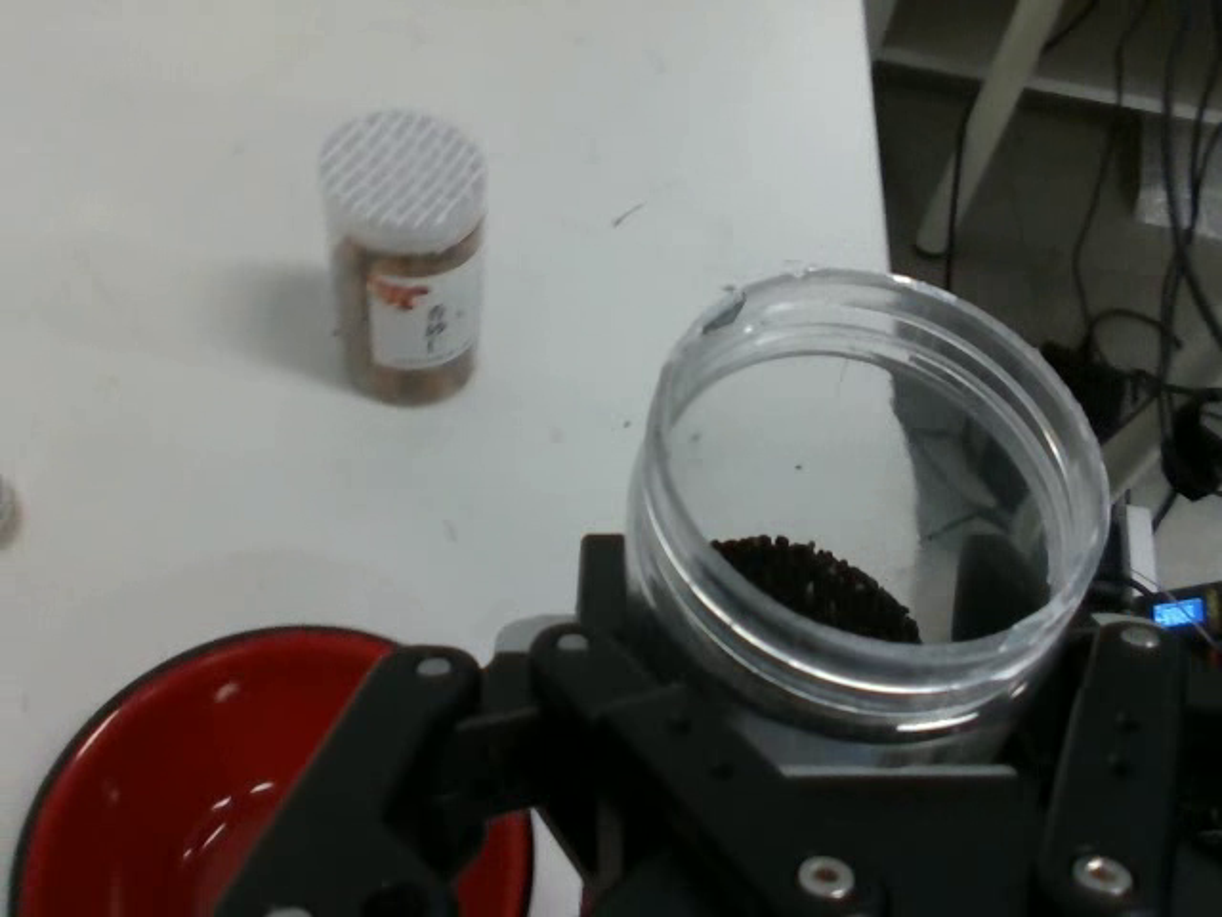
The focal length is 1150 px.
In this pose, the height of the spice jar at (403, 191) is 4.6 inches.
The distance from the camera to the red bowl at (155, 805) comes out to 15.4 inches.
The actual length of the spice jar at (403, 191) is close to 5.0 inches.
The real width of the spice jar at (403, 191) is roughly 2.3 inches.
